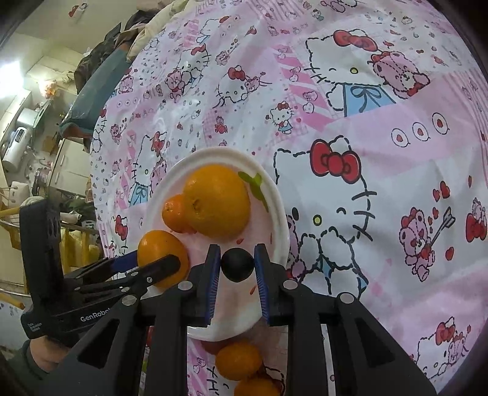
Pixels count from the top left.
If the dark round fruit @ x=236, y=261 had to go to where the white plate @ x=238, y=308 is, what would the move be in the camera's left/right, up/down and forward/back directions? (in cm) Round it.
0 to the right, 6 down, 3 forward
Check this for me: is the dark round fruit @ x=236, y=261 narrower than 1 cm?
No
